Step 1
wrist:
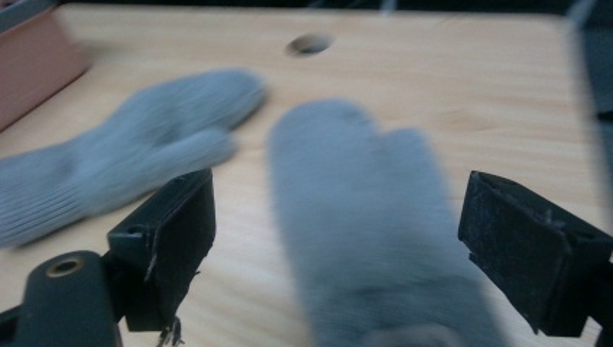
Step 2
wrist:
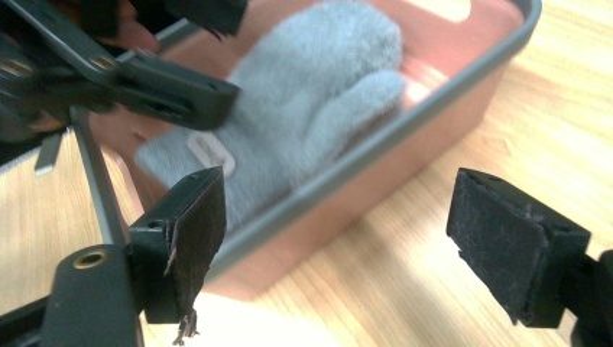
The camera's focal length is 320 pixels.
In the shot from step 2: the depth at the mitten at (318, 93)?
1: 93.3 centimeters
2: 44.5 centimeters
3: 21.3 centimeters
3

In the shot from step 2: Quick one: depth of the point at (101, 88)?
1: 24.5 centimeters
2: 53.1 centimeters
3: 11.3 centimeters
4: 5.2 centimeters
3

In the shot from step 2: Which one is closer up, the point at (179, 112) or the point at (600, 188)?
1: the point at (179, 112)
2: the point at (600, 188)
1

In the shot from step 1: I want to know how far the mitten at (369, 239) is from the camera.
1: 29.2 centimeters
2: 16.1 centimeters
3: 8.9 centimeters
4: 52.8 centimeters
2

